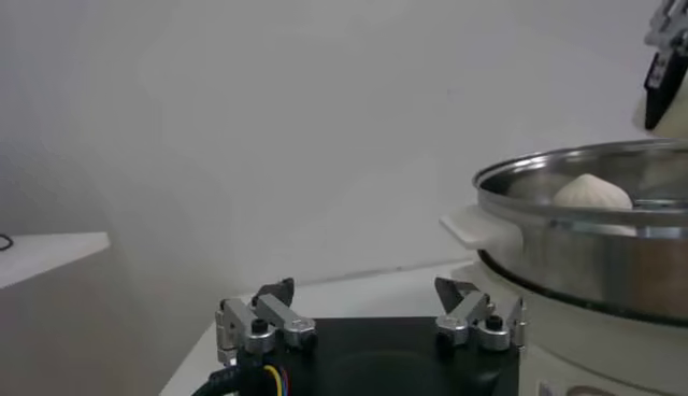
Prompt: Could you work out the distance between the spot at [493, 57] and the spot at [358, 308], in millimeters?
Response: Somewhere around 493 mm.

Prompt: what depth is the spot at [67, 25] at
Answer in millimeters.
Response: It's 618 mm away.

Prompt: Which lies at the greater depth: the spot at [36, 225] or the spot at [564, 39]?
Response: It would be the spot at [36, 225].

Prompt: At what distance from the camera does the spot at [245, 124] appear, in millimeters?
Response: The camera is 653 mm from the spot at [245, 124].

